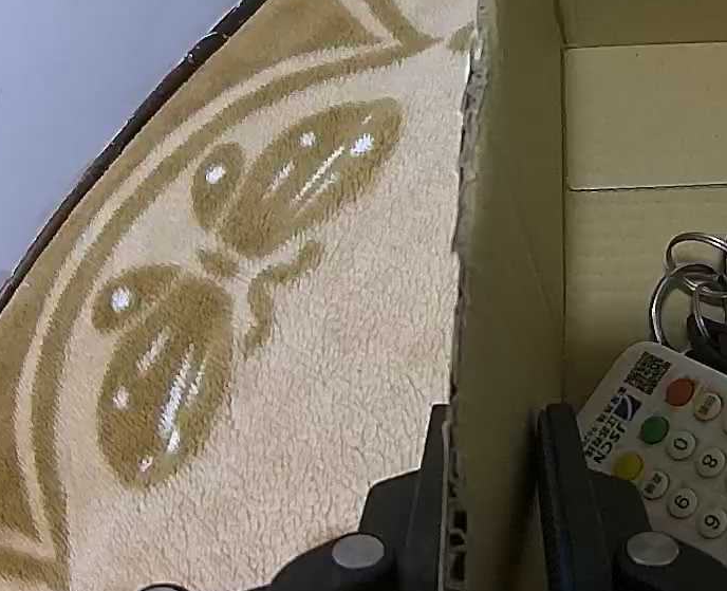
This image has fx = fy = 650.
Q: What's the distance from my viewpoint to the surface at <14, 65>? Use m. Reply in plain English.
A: Estimated at 0.883 meters.
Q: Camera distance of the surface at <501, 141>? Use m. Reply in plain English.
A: Its depth is about 0.106 meters.
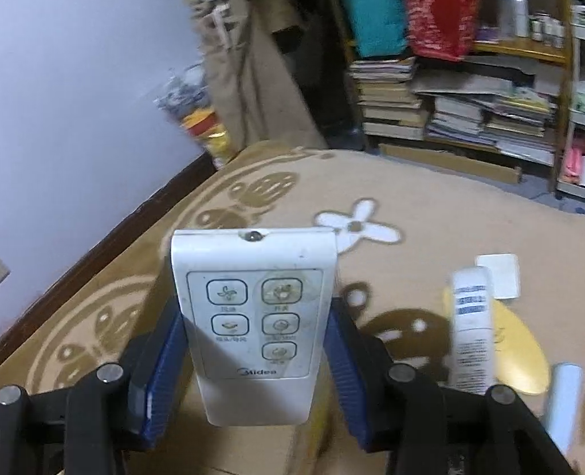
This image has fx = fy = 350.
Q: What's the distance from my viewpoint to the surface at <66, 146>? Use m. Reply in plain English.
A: Estimated at 0.961 meters.
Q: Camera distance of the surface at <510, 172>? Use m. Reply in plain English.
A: Its depth is about 0.934 meters.
